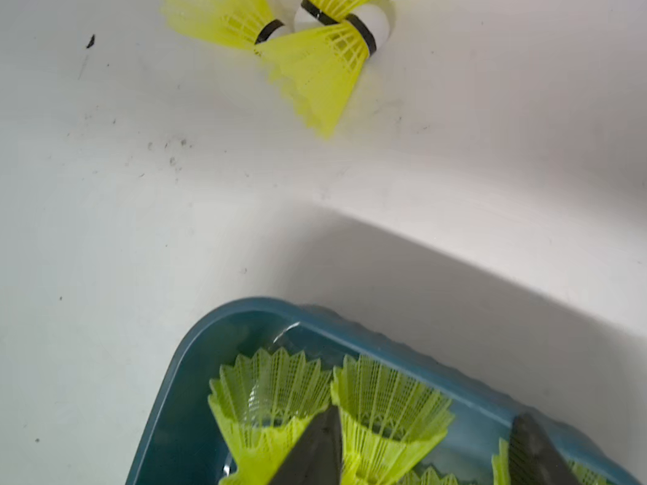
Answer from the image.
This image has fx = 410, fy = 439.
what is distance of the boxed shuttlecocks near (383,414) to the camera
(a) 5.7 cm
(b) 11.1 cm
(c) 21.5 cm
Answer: c
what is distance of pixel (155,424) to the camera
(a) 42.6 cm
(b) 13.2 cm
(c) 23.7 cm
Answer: c
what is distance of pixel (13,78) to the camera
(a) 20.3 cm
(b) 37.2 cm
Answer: b
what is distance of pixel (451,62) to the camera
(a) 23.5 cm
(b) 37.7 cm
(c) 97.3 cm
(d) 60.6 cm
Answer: a
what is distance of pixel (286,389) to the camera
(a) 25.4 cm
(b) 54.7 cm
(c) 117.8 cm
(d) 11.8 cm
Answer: a
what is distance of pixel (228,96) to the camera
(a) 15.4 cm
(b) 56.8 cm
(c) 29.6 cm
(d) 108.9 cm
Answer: c
